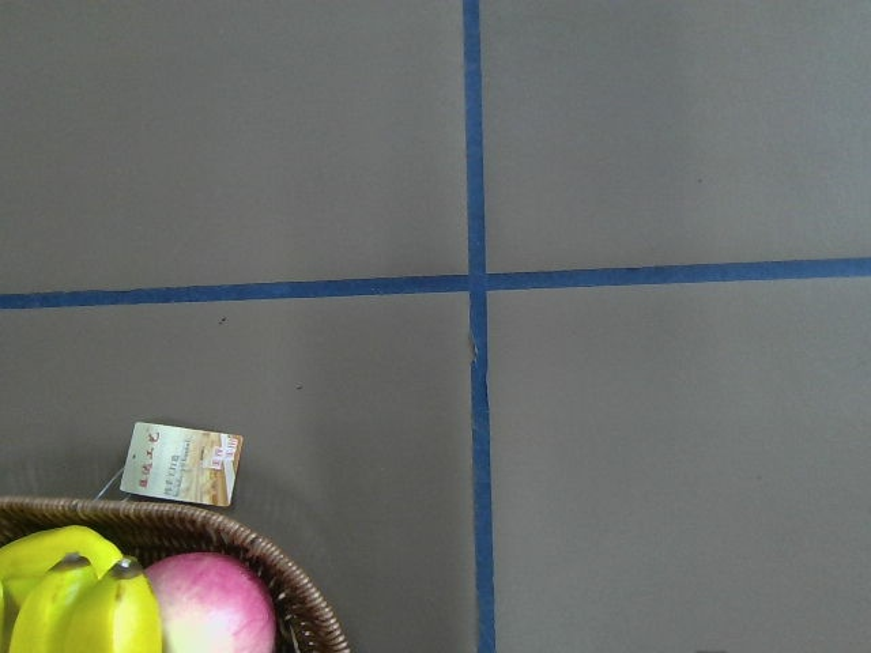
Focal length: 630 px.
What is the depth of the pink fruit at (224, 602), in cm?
32.6
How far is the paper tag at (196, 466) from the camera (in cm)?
40.7
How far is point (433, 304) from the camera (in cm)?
37.2
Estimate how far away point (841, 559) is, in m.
0.332
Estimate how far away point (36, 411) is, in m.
0.404
